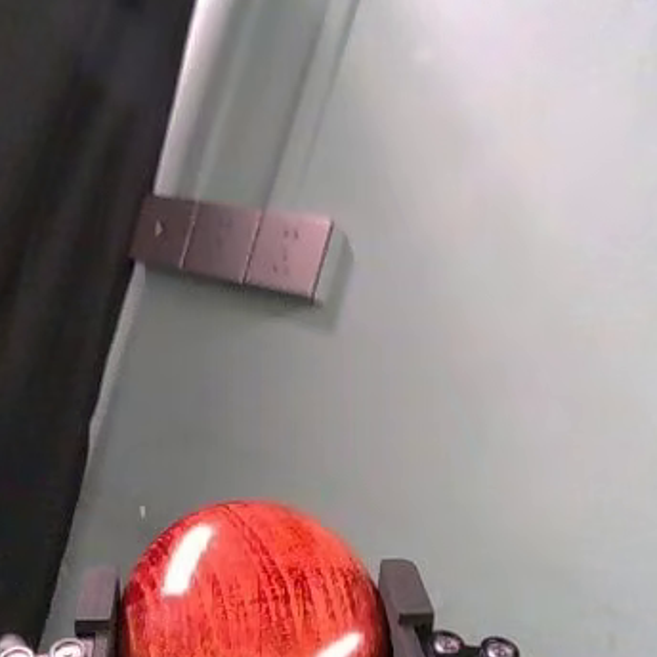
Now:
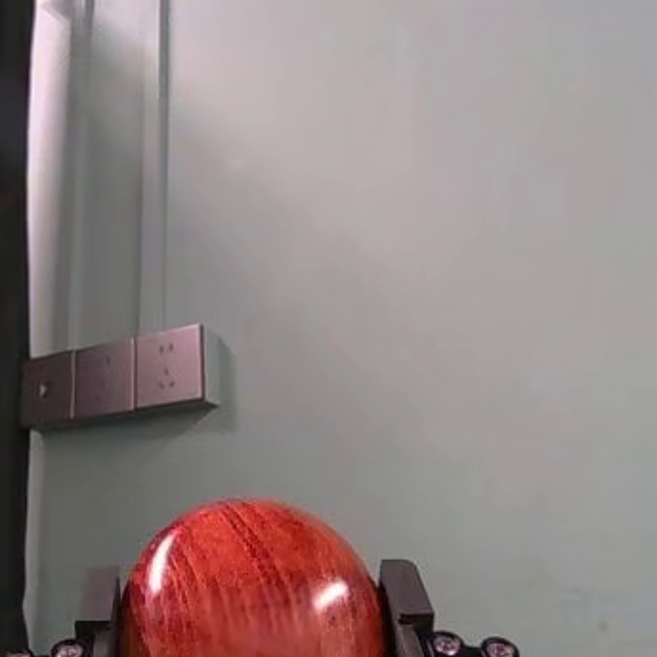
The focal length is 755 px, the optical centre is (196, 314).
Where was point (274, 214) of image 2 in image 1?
[446, 126]
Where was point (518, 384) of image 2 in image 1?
[634, 398]
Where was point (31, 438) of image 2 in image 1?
[135, 270]
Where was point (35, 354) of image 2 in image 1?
[159, 191]
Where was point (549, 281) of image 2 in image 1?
out of view
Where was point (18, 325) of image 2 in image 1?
[148, 159]
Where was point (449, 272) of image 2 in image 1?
[612, 257]
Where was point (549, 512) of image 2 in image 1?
[611, 527]
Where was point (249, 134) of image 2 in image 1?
[450, 24]
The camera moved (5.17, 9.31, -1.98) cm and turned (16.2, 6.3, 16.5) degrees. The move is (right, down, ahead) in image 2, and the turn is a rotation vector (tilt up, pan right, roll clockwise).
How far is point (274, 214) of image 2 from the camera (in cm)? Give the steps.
In image 1: (446, 126)
Lens distortion: small
Corrected for the turn = (446, 126) rotated by (-16.2, -6.3, -16.5) degrees = (320, 295)
Disparity in y = 295 − 214 = 81 px
Pixels from centre = 295 − 314 = -19 px
Depth = (focal length × move down − pixels from centre × move ahead) ÷ disparity = (755 × 9.31 − (-19) × (-1.98)) ÷ 81 = (7029.05 − 37.62) ÷ 81 = 6991.43 ÷ 81 = 86.3 cm
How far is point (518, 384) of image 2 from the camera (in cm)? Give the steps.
In image 1: (634, 398)
Lens distortion: small
Corrected for the turn = (634, 398) rotated by (-16.2, -6.3, -16.5) degrees = (584, 493)
Disparity in y = 493 − 384 = 109 px
Pixels from centre = 493 − 314 = 179 px
Depth = (focal length × move down − pixels from centre × move ahead) ÷ disparity = (755 × 9.31 − 179 × (-1.98)) ÷ 109 = (7029.05 − (-354.42)) ÷ 109 = 7383.47 ÷ 109 = 67.7 cm
